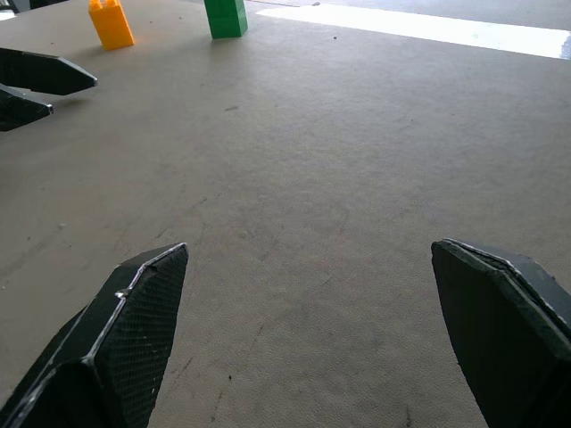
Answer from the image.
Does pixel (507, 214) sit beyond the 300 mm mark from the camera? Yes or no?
no

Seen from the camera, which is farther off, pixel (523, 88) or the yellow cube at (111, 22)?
The yellow cube at (111, 22).

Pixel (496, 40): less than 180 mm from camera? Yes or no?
no

